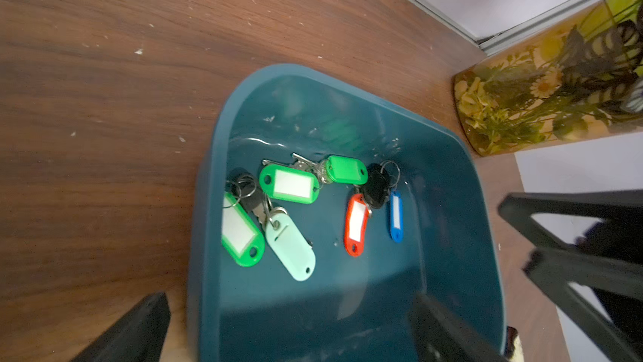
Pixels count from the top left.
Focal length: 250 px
(1) To make space for a caption beside the green-tagged key @ (292, 185), away from the blue tag @ (395, 199), should the image be padded on the right or left edge?
Solution: left
(2) If the gripper and the blue tag @ (395, 199) were listed in the camera's left-to-right order, would the blue tag @ (395, 199) come last?
Solution: yes
